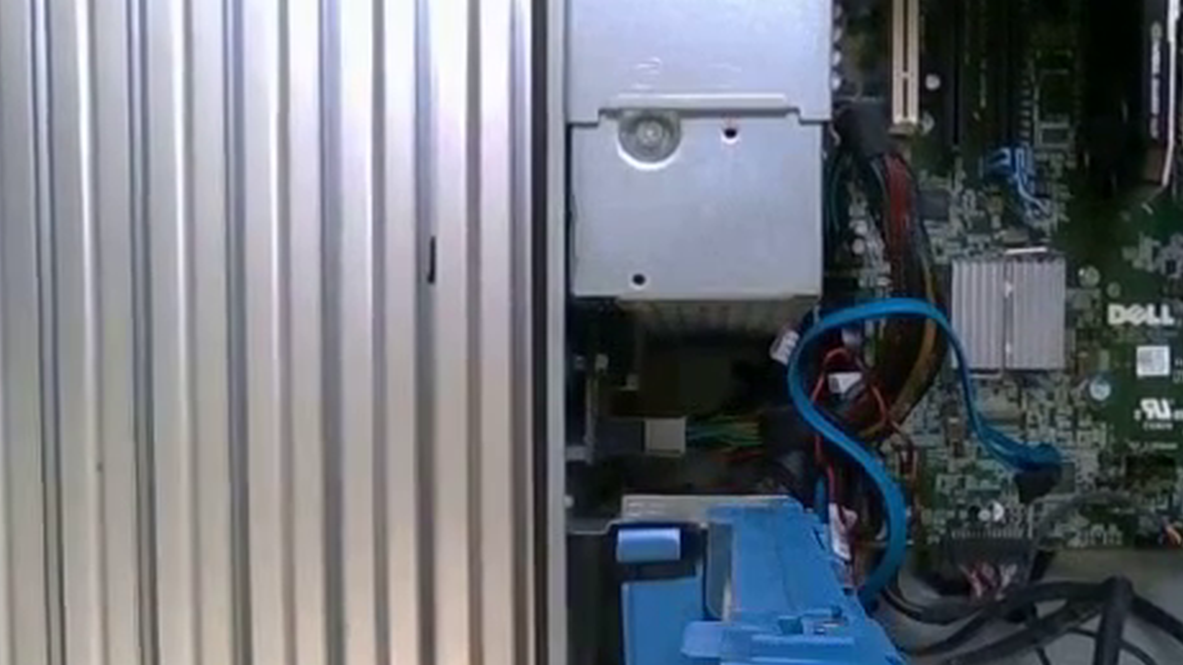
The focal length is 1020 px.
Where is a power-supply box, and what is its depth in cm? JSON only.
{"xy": [696, 160], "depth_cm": 25.0}
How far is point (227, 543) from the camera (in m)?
0.413
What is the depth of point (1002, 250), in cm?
39.1
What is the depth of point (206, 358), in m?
0.410
